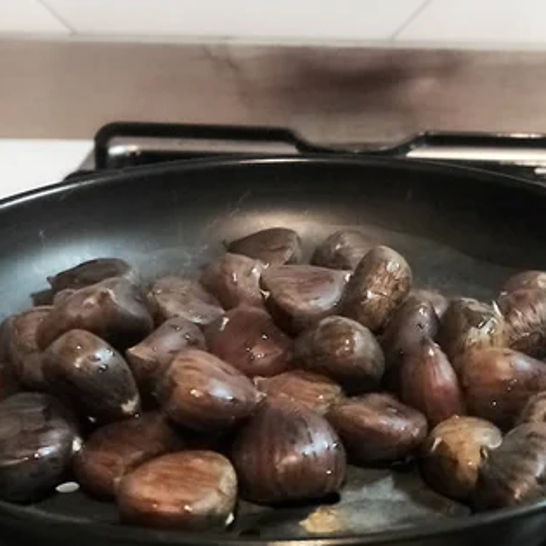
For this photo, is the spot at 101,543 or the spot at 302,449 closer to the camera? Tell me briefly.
Going with the spot at 101,543.
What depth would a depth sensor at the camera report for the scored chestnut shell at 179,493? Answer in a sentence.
I'd say 49.2 centimeters.
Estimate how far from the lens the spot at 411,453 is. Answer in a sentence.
It's 54.5 centimeters away.
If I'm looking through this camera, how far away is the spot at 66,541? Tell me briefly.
Close to 44.4 centimeters.
